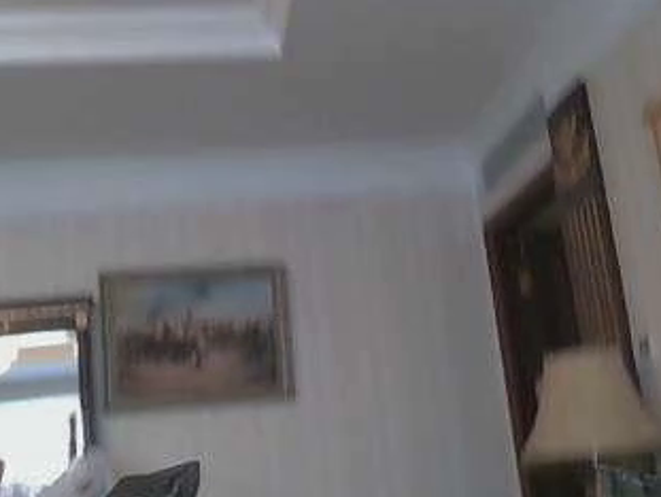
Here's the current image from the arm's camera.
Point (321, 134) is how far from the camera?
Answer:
approx. 12.0 ft
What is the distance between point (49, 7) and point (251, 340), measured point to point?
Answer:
approx. 5.1 ft
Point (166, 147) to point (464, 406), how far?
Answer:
approx. 5.6 ft
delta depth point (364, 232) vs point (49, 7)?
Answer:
approx. 3.5 ft
